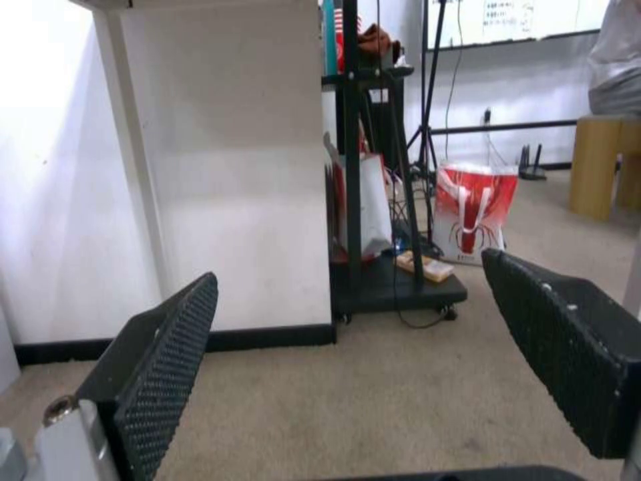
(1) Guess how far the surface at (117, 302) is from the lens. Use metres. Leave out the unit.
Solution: 0.91
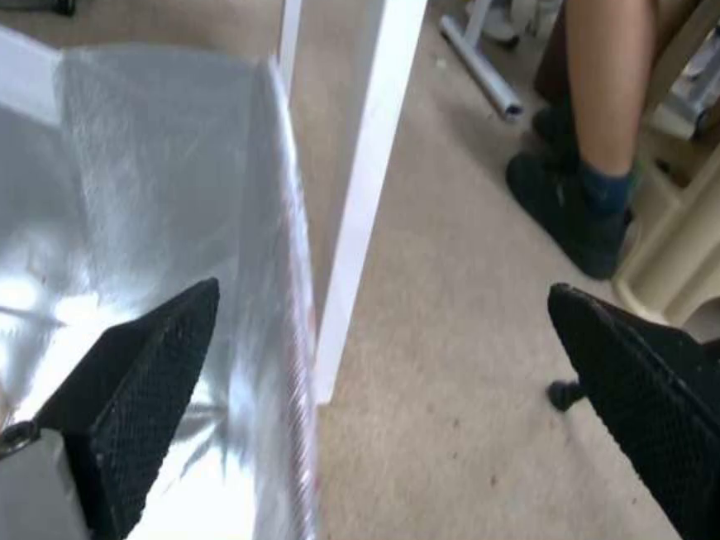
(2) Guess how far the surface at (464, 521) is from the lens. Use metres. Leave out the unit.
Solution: 0.40
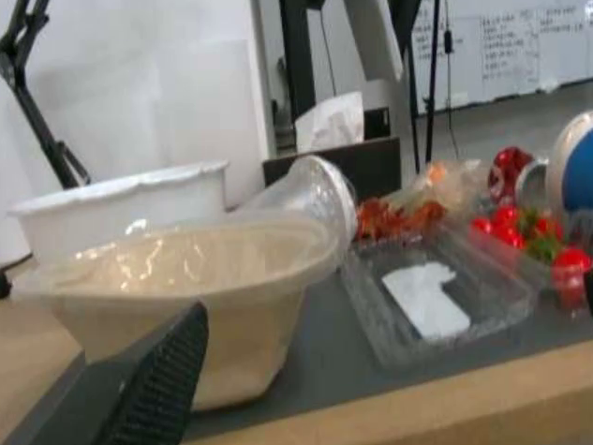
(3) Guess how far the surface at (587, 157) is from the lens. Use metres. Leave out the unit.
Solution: 0.37
